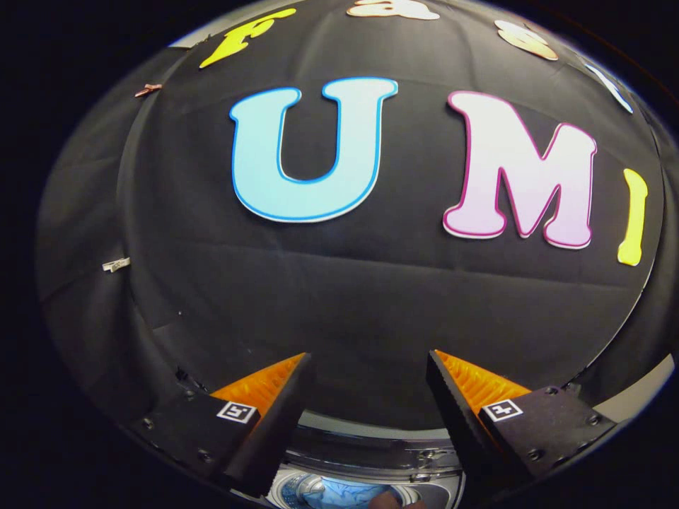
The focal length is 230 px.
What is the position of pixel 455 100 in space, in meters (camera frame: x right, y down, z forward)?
(0.178, -0.305, 0.267)

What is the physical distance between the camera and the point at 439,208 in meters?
0.333

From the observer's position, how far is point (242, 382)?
0.099 meters

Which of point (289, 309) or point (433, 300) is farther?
point (289, 309)

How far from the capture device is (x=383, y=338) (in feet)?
1.405

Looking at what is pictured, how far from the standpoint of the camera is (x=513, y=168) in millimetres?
277

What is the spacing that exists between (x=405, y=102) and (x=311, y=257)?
0.350m

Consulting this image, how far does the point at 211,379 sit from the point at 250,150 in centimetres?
95.8

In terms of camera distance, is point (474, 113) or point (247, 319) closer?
point (474, 113)

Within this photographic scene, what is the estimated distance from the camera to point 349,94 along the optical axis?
30.7 cm

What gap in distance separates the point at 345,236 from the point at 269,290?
0.676 ft

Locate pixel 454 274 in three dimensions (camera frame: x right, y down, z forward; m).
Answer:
(0.193, 0.038, 0.356)

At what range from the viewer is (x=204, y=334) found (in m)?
0.590

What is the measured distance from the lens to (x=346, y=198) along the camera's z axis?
362mm

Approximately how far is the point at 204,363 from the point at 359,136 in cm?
94.0

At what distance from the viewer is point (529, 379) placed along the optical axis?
0.377 meters

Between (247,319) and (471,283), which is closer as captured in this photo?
(471,283)

